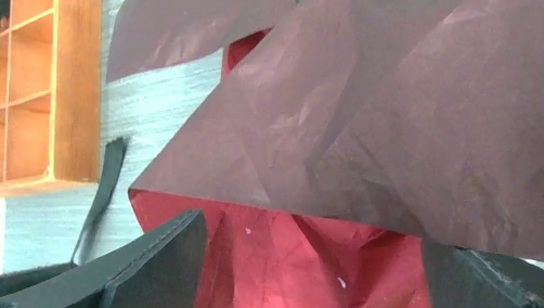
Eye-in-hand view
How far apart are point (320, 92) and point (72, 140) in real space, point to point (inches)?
15.3
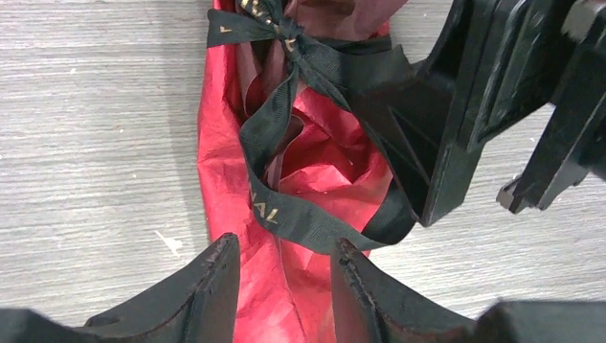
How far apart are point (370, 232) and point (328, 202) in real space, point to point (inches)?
1.2
